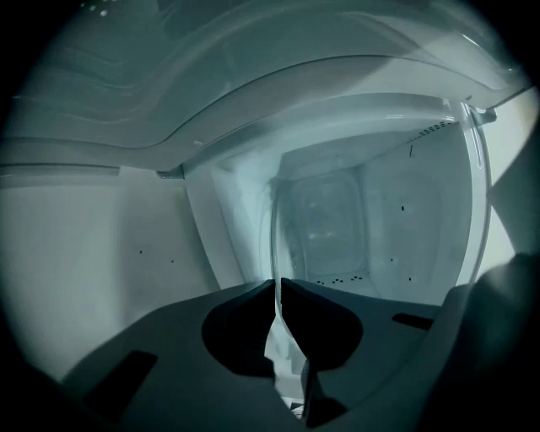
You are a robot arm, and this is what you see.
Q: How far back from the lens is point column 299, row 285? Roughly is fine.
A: 8 centimeters
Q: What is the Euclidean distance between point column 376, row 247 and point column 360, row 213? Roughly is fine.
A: 9 centimeters
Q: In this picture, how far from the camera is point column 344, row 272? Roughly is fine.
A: 30 centimeters
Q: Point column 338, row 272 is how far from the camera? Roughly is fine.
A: 31 centimeters
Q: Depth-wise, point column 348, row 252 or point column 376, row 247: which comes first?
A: Point column 376, row 247
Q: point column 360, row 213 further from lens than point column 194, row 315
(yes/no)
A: Yes
